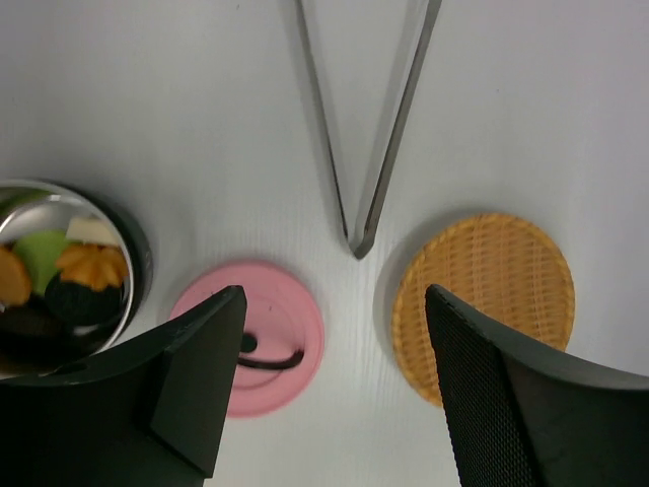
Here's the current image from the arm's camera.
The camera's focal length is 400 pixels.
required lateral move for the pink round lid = left
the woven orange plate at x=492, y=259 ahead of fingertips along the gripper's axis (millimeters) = 131
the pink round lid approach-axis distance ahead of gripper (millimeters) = 73
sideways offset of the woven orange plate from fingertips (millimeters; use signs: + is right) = +139
